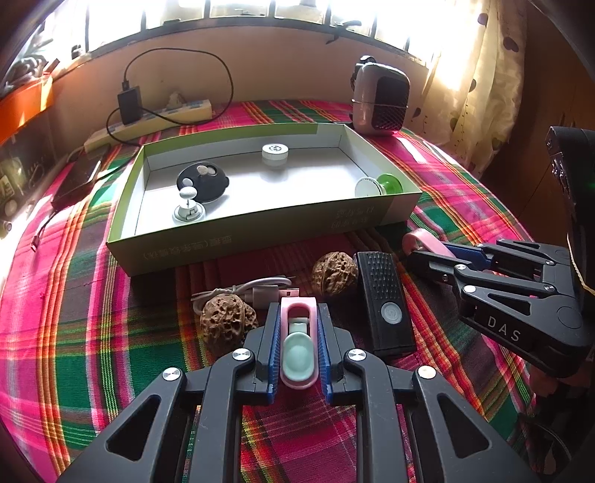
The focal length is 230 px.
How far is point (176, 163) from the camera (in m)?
0.21
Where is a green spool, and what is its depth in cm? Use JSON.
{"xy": [388, 184], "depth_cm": 18.5}
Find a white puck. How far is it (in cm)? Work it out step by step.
Location: (275, 152)
Endpoints: (261, 155), (288, 155)
Apparent size = 288 − 261 = 27 px
Physical size ≈ 2.7 cm
Depth = focal length × physical size ÷ apparent size = 230 × 2.7 ÷ 27 = 23.0 cm
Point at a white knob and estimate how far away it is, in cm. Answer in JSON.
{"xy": [188, 208], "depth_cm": 14.7}
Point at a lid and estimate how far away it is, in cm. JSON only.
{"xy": [417, 237], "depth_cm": 15.6}
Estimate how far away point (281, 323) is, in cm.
10.5
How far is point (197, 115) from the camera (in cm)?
31.7
